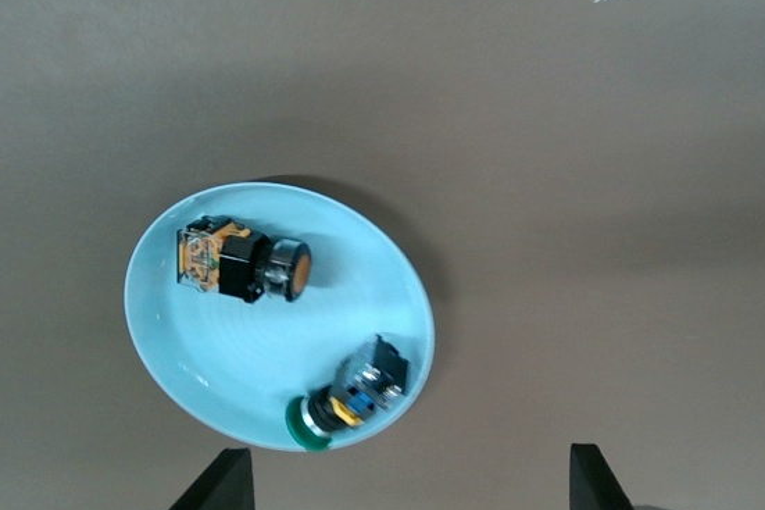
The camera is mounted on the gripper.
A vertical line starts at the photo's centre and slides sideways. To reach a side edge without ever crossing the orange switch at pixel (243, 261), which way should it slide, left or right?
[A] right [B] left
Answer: A
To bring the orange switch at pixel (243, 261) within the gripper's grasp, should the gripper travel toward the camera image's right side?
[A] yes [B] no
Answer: B
